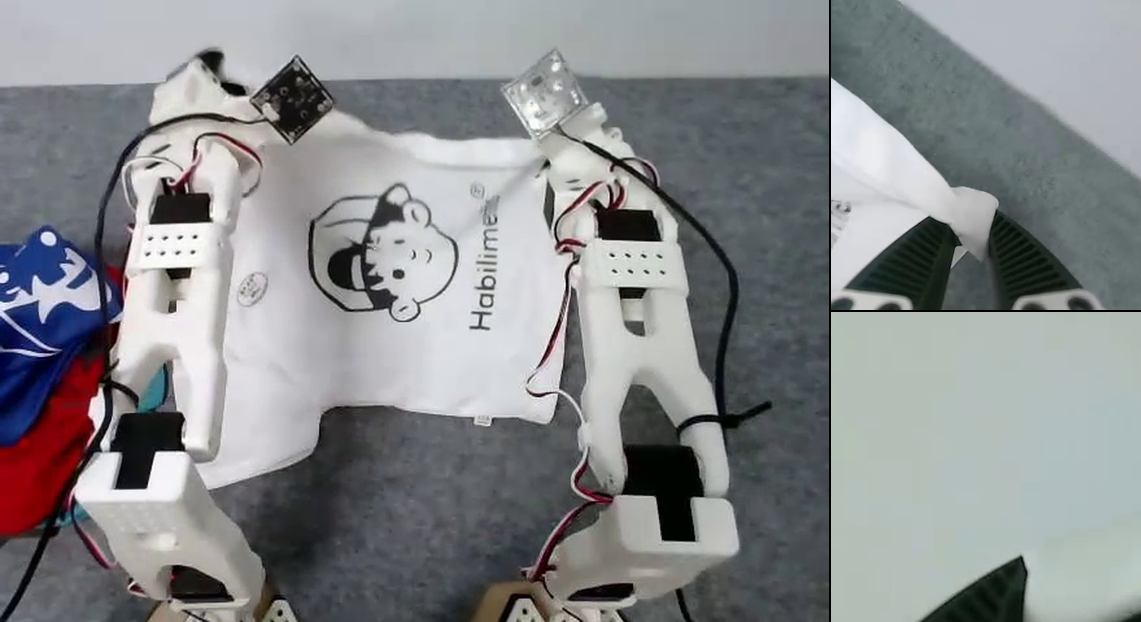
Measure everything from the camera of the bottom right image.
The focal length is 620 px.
est. distance point (959, 608) to the pale wall at (923, 337) (cm) ... 18.7
depth at the pale wall at (923, 337) (cm) ... 27.8
camera-to-point (979, 374) distance (cm) ... 28.5
direct distance point (979, 374)–point (986, 351) (cm) ... 1.2
point (959, 608) distance from lens (cm) ... 11.2
